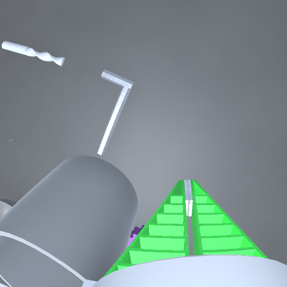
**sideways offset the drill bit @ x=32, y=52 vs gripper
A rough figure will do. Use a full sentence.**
The left-right offset of the drill bit @ x=32, y=52 with respect to the end effector is 12 cm left.

